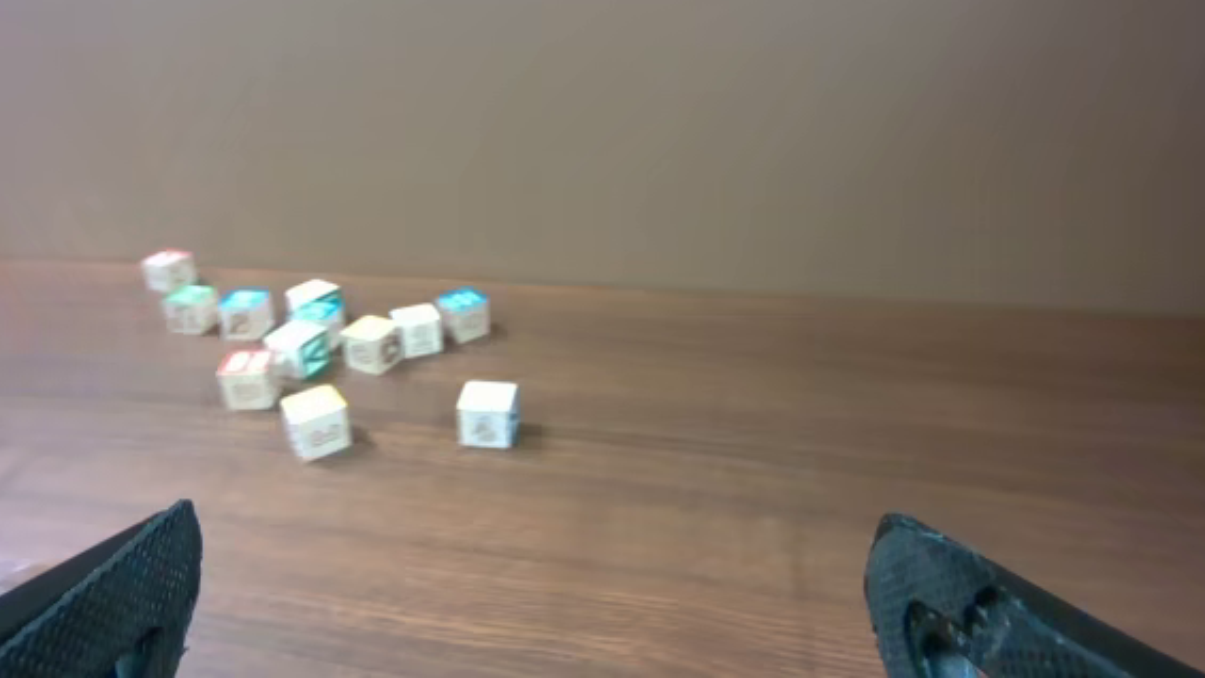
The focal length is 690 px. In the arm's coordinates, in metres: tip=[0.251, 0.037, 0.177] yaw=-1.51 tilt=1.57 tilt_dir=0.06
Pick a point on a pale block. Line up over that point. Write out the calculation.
Pale block: at (316, 408)
Going straight down, the gripper lands: below the image
Offset right in the image ≈ -0.132 m
Offset up in the image ≈ 0.271 m
Image right, in the arm's axes = (cos(yaw), sin(yaw)) = (cos(-1.51), sin(-1.51)) = (0.061, -0.998)
Image up, in the arm's axes = (-sin(yaw), cos(yaw)) = (0.998, 0.061)
Move = offset right × image right + offset up × image up = -0.132 × (0.061, -0.998) + 0.271 × (0.998, 0.061) = (0.262, 0.148) m
Goal = tip + move = (0.251, 0.037) + (0.262, 0.148) = (0.513, 0.185) m
Distance to move = √(0.262² + 0.148²) = 0.301 m
Lined up to begin with (within 0.02 m)? 0.301 ≥ 0.02, so no
